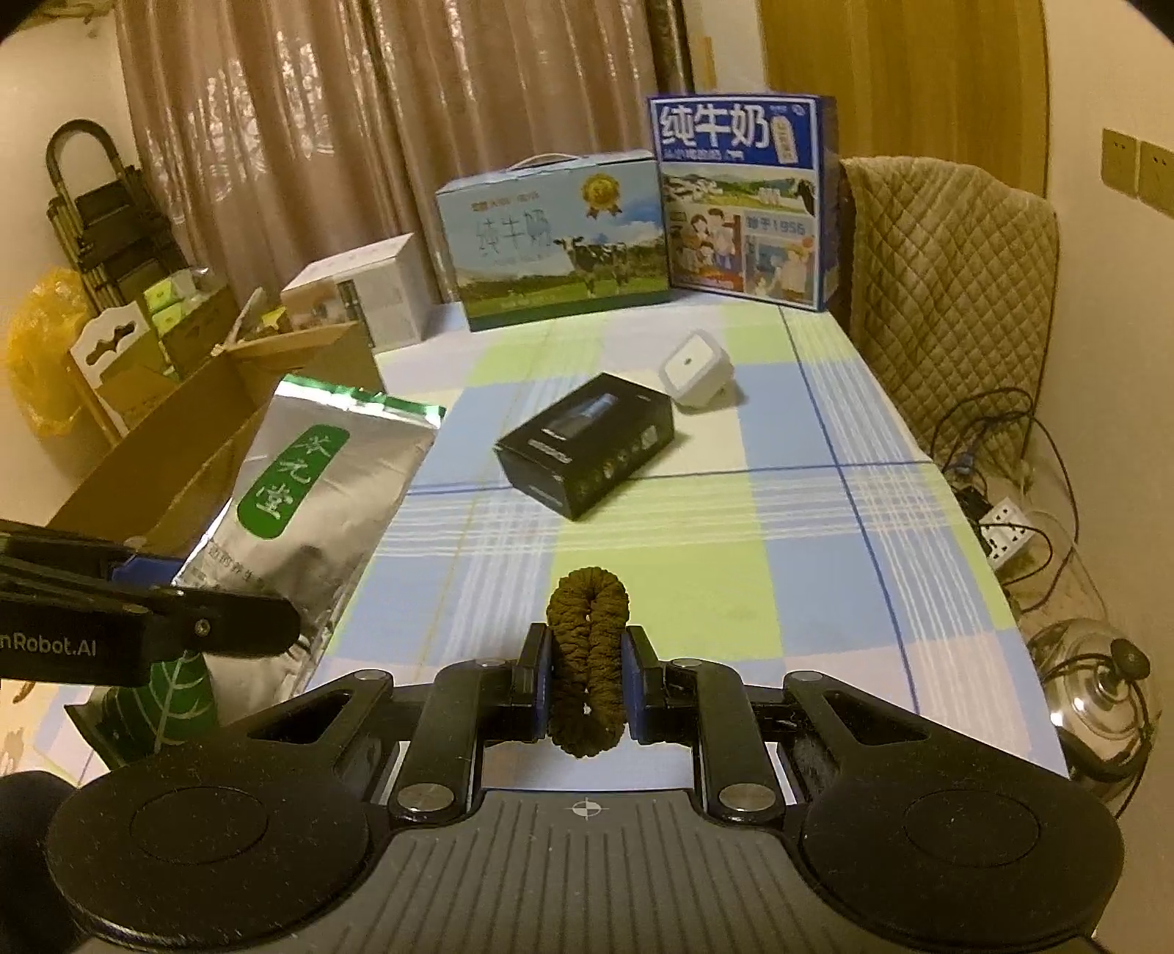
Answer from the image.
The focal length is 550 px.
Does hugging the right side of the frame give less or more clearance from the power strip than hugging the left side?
less
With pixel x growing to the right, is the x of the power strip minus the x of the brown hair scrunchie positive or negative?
positive
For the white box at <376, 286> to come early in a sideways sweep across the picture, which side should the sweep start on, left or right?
left
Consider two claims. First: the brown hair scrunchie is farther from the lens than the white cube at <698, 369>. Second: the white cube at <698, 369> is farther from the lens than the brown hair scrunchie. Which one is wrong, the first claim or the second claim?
the first claim
